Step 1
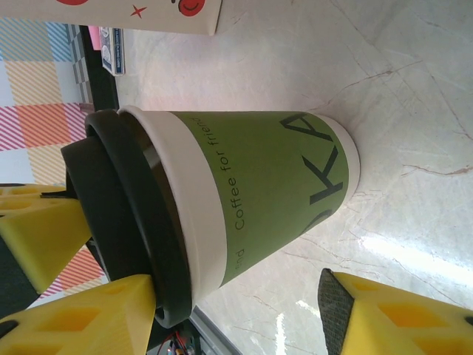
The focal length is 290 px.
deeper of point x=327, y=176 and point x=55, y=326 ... Point x=327, y=176
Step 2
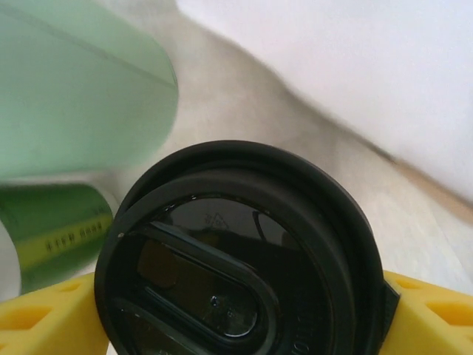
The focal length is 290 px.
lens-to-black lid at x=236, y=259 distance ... 74 mm
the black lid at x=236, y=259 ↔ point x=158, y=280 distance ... 26 mm
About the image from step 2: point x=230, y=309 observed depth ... 76 mm
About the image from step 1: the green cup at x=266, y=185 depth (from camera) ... 110 mm
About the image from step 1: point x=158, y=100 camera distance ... 374 mm
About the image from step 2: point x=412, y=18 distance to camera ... 128 mm
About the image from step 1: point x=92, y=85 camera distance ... 505 mm
